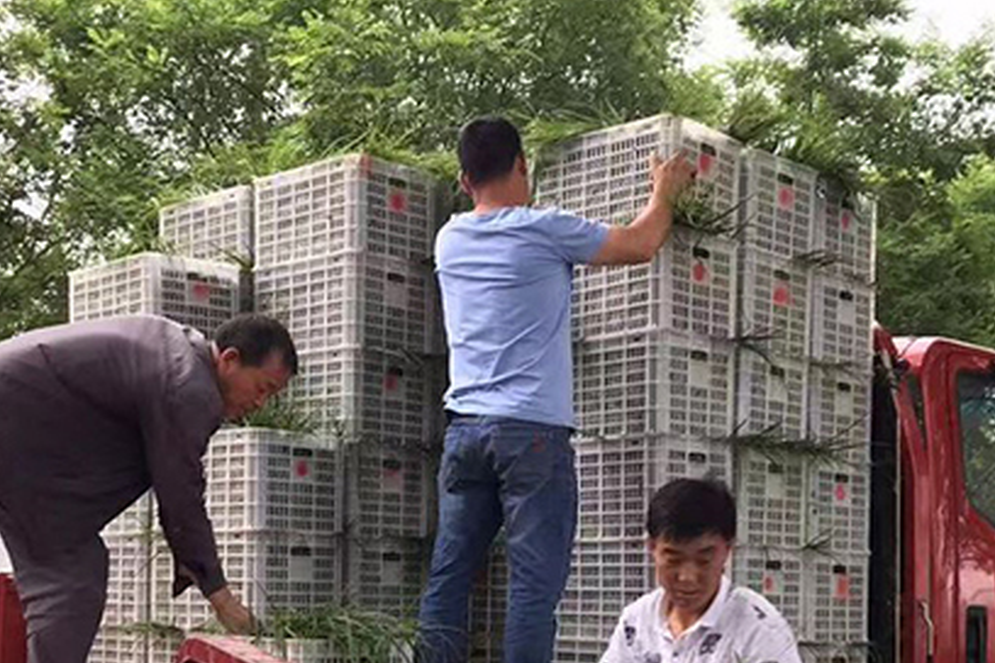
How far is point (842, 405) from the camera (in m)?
6.922
